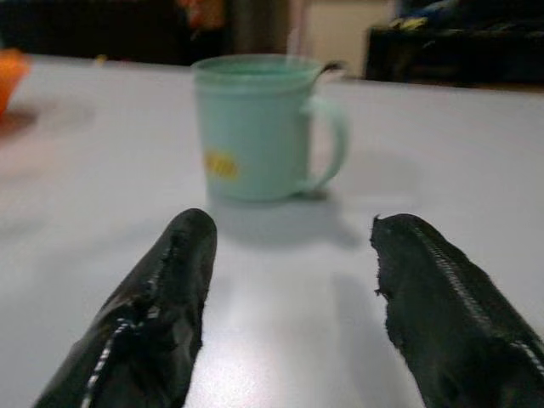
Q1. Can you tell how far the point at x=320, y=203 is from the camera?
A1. 23.6 centimetres

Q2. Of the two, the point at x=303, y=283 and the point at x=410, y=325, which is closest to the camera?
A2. The point at x=410, y=325

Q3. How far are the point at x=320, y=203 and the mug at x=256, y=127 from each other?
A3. 6.9 centimetres

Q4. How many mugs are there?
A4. There is one mug.

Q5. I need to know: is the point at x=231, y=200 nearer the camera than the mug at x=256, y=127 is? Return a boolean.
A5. False

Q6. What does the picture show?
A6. Two black gripper fingers point towards a light green mug with a handle on a pale tabletop, with a blurry background behind.

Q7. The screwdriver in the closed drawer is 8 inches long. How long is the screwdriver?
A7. The screwdriver is 8 inches long.

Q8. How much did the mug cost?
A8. Can't tell from the photo.

